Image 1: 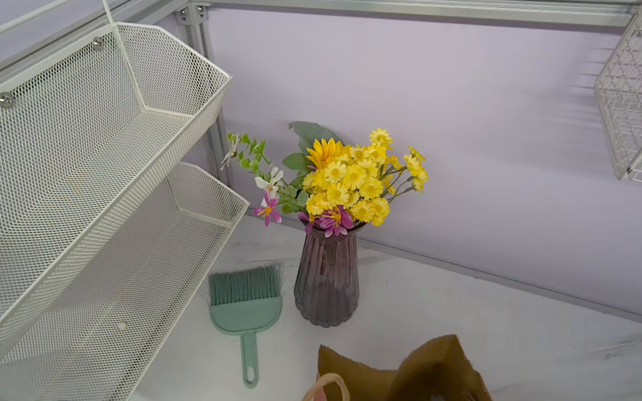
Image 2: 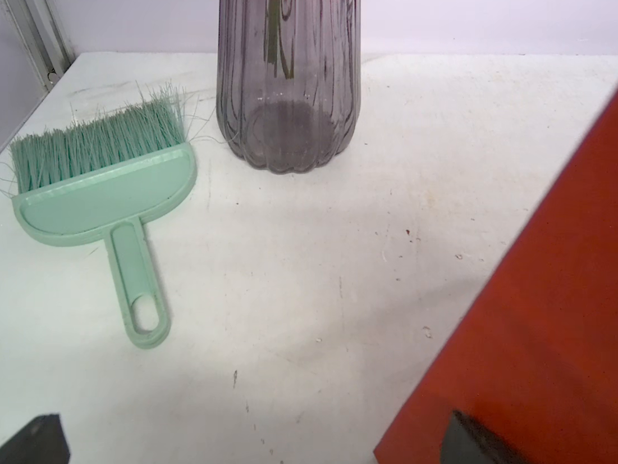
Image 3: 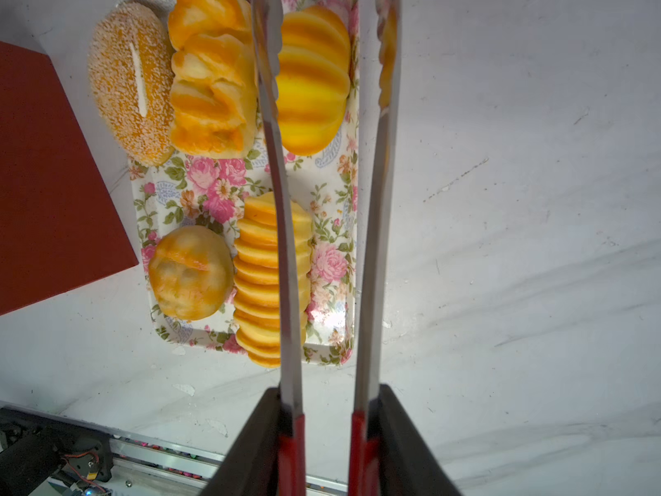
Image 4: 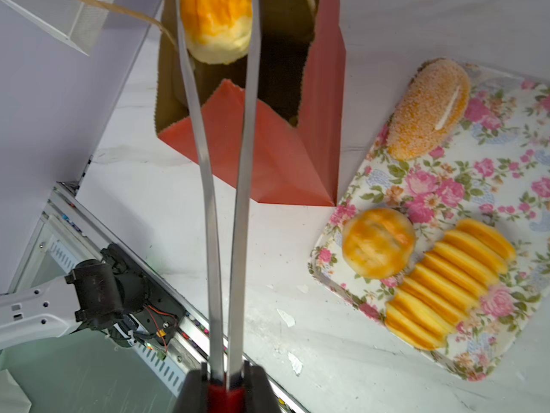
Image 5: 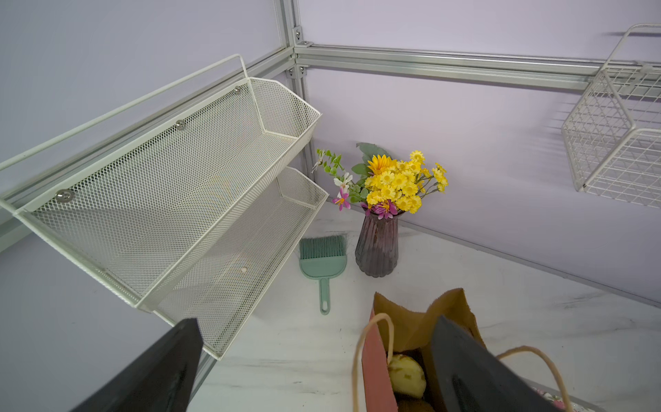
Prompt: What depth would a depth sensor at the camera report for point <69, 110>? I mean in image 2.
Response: Around 309 mm.

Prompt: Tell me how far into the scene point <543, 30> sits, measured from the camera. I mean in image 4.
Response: Around 390 mm.

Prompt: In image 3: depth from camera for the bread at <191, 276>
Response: Around 234 mm.

